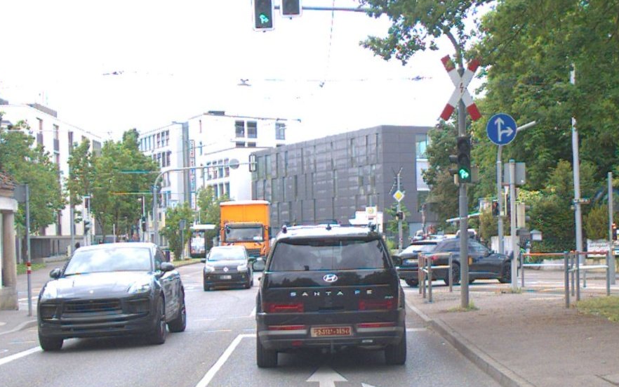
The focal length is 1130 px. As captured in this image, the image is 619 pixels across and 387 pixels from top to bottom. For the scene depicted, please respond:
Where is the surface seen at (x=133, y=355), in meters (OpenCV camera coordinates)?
(-2.49, 2.19, 16.13)

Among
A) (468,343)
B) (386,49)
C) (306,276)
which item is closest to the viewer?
(306,276)

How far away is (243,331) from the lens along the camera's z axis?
19.9 m

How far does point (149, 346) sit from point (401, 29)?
7.04 m

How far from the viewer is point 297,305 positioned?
13079 millimetres

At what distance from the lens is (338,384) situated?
1239cm

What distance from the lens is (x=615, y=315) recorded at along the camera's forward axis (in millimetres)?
17285

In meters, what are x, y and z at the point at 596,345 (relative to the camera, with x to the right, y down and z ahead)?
(3.51, 1.77, 13.68)

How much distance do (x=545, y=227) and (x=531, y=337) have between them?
35847mm

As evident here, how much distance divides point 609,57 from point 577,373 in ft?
20.7

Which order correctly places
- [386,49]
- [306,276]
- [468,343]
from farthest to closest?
[386,49]
[468,343]
[306,276]

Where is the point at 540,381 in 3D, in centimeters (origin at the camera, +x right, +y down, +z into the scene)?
(228, 176, 1105)

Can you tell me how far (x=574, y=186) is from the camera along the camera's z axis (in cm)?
4967

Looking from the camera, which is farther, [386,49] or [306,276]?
[386,49]

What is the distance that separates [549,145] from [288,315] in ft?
149

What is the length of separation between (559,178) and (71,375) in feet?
128

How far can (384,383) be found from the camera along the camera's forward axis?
12374 mm

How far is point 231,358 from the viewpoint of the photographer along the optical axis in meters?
15.5

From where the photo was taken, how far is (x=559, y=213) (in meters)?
50.0

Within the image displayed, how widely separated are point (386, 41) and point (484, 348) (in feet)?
24.2

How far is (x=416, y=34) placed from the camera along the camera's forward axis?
20.3m

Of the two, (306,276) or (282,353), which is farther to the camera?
(282,353)
